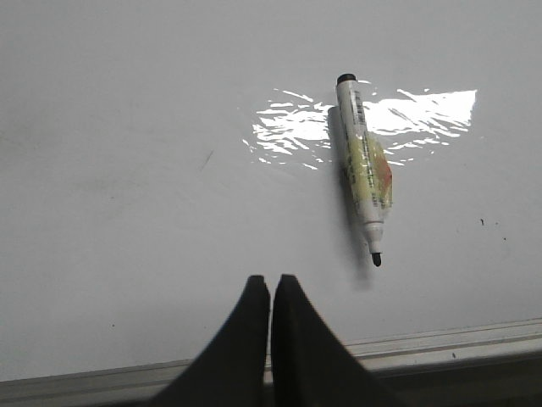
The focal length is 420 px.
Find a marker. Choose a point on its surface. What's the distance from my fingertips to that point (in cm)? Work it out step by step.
Where the fingertips would meet: at (270, 305), depth ≈ 11.6 cm
Marker: at (367, 170), depth ≈ 26.2 cm
Ahead = object depth - fingertip depth = 26.2 - 11.6 = 14.6 cm
Right of the fingertips ≈ 6.1 cm
Down from the fingertips ≈ -4.3 cm
Total distance = √(ahead² + right² + down²) = √(14.6² + 6.1² + (-4.3)²) = 16.4 cm
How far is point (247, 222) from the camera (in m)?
0.270
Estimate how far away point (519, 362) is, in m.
0.247
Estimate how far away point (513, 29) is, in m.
0.334
